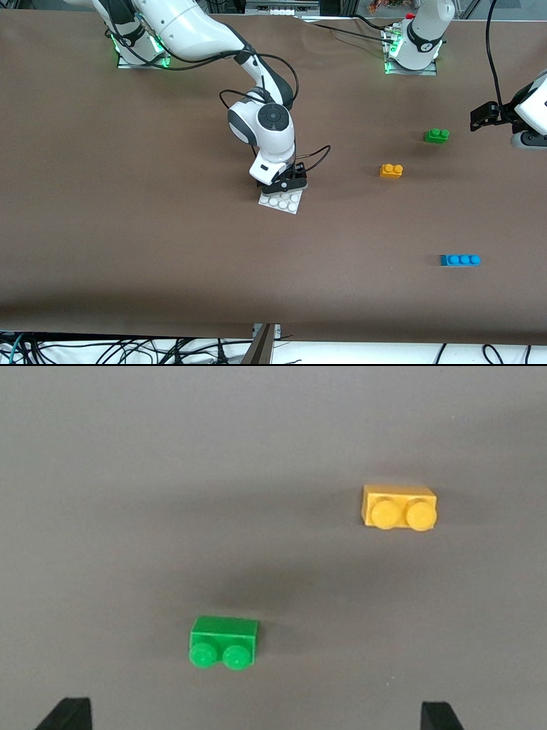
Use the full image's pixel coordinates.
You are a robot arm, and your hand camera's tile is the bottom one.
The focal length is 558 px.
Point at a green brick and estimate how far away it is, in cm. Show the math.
Pixel: (222, 644)
Endpoints: (189, 640), (257, 645)
Span in pixels = √((257 - 189)² + (645 - 640)²) = 68 px
Physical span ≈ 6.4 cm
Distance = focal length × physical span / span in pixels = 558 × 6.4 / 68 = 52.5 cm
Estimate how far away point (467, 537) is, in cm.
54.5
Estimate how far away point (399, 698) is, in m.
0.588
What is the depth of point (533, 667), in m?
0.580
